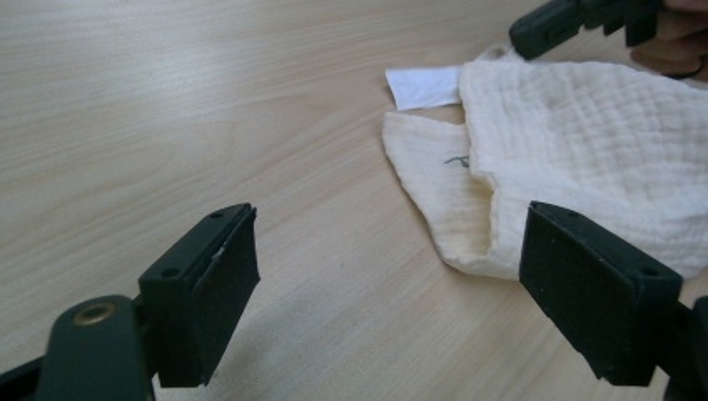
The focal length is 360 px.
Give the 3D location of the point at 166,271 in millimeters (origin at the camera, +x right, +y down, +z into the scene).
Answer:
(-35, 13, 67)

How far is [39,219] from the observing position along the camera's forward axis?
0.14 metres

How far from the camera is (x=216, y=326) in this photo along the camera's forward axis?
74 mm

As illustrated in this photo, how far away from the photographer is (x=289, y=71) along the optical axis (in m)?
0.22

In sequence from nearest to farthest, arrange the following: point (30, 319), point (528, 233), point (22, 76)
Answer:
point (528, 233) → point (30, 319) → point (22, 76)

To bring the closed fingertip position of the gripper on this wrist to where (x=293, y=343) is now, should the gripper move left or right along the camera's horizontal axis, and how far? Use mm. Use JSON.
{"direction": "left", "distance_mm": 32}

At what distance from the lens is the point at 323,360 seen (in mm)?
130

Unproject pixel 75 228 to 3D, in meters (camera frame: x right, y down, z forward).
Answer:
(-0.107, 0.010, 0.138)

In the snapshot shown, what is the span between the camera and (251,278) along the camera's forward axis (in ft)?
0.31

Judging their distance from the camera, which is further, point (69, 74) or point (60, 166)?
point (69, 74)

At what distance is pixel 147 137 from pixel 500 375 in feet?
0.61

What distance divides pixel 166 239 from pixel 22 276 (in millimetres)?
46

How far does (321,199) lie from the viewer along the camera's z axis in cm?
17.1

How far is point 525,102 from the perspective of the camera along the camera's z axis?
0.23 meters

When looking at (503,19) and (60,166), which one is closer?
(60,166)

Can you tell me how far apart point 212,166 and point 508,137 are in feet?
0.54

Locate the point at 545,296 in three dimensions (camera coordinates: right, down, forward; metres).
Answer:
(0.047, 0.023, 0.088)

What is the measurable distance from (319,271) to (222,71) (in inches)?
5.31

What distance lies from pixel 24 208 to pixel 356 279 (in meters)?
0.13

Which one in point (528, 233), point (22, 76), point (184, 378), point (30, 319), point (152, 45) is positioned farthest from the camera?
point (152, 45)

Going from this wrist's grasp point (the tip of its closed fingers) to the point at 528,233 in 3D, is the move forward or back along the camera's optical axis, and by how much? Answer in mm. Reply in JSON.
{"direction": "back", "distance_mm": 19}

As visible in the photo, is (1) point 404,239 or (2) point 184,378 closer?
(2) point 184,378

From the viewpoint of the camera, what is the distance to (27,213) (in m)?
0.14

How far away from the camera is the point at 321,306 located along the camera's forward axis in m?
0.14

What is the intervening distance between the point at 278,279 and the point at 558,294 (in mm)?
99

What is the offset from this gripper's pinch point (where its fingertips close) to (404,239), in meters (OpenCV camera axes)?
(0.014, 0.011, 0.055)

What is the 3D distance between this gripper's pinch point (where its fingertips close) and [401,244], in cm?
5.6
